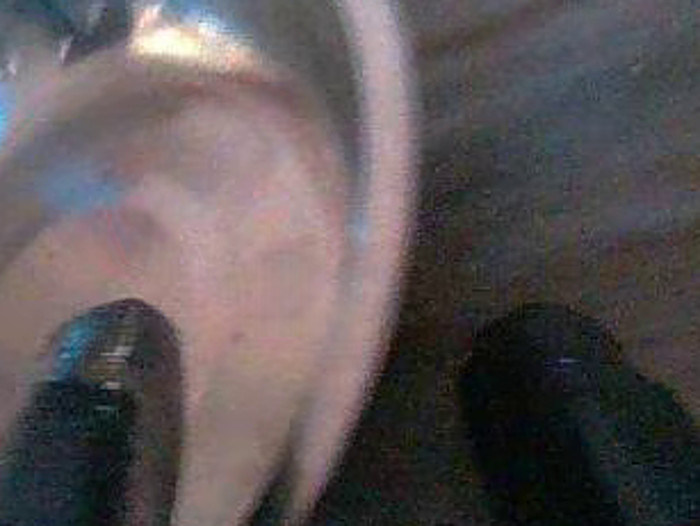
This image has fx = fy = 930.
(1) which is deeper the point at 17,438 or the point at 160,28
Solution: point at 160,28
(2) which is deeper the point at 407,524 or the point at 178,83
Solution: point at 178,83
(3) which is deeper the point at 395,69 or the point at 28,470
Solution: point at 395,69
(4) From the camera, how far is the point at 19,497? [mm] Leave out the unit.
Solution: 63
